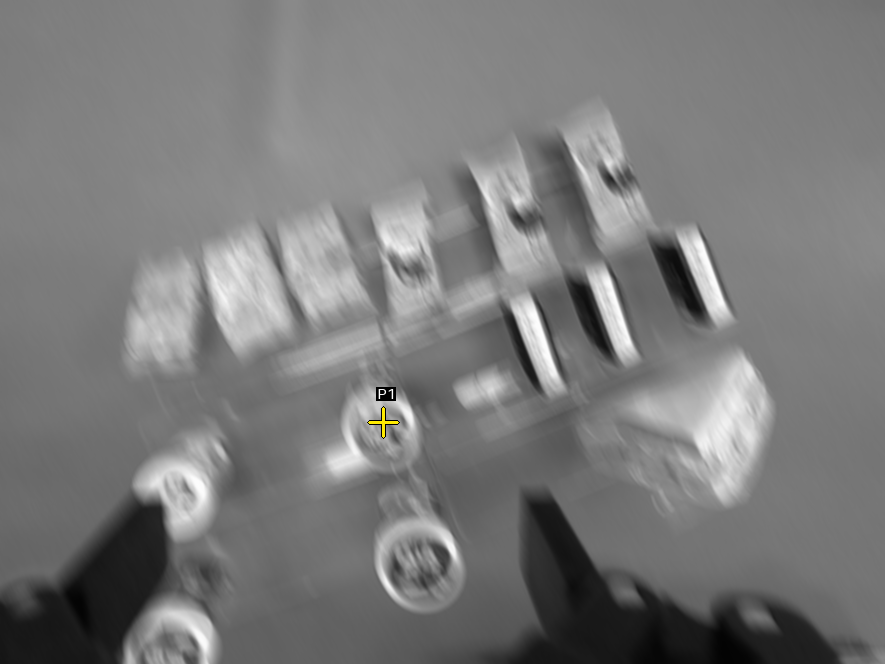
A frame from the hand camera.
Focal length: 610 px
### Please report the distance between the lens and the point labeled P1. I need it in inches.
Its depth is about 18.1 in.

